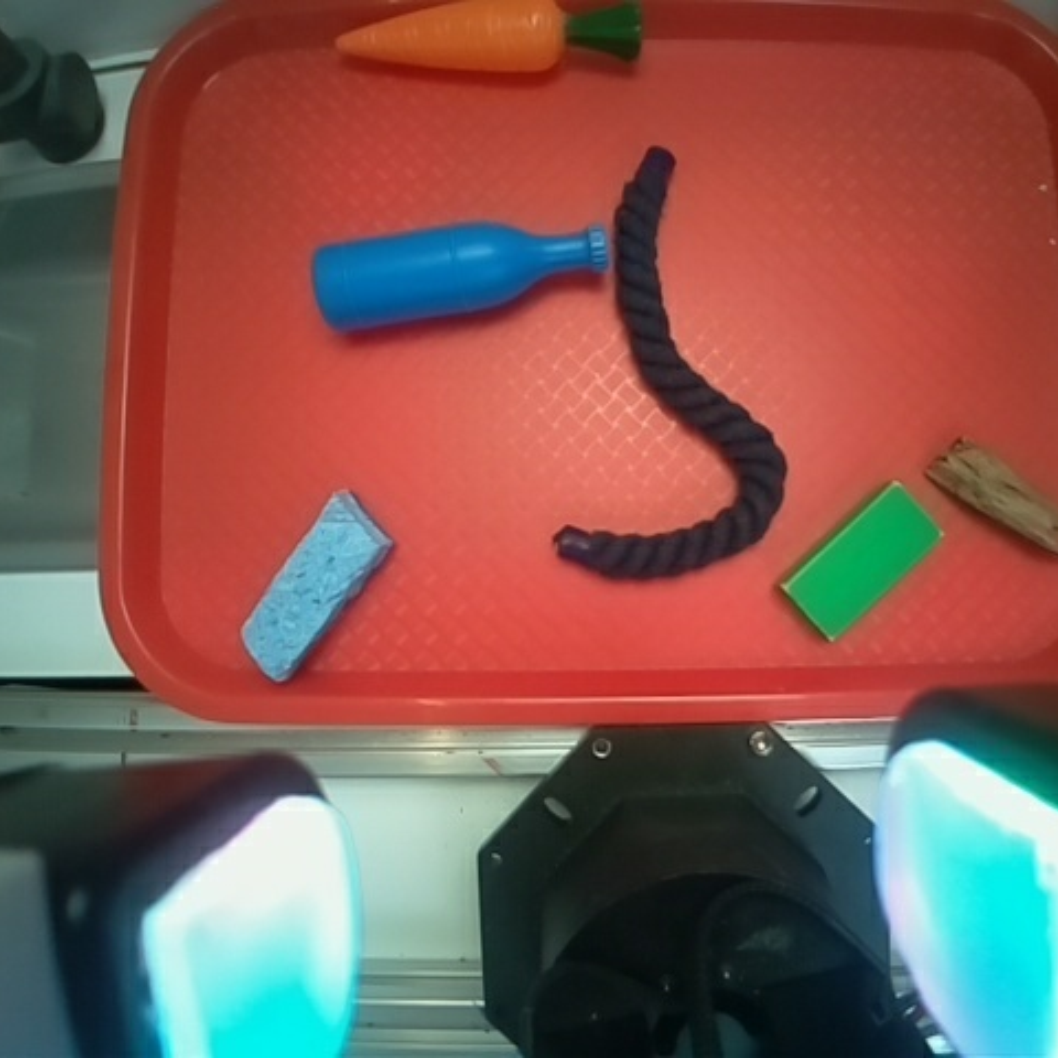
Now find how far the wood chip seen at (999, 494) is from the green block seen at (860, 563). My estimate is 6.2cm.
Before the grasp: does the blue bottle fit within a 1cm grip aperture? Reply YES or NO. NO
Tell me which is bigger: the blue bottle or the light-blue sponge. The blue bottle is bigger in reality.
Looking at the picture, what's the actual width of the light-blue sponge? Best guess: 2.8cm.
